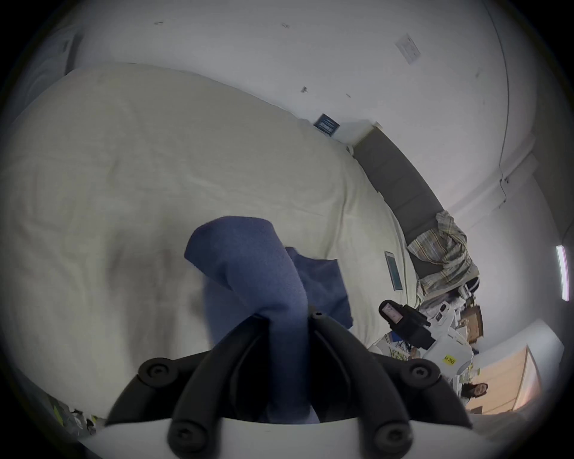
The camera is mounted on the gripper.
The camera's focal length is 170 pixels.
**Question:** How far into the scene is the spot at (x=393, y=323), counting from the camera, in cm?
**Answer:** It's about 23.7 centimetres away.

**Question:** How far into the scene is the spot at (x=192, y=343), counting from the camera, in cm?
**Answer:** It's about 16.1 centimetres away.

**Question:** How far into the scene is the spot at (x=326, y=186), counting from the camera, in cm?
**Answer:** It's about 56.5 centimetres away.

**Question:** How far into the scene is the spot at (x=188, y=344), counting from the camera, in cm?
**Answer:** It's about 15.8 centimetres away.

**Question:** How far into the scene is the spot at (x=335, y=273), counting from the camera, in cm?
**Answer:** It's about 37.2 centimetres away.

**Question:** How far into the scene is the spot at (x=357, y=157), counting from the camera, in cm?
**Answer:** It's about 111.6 centimetres away.

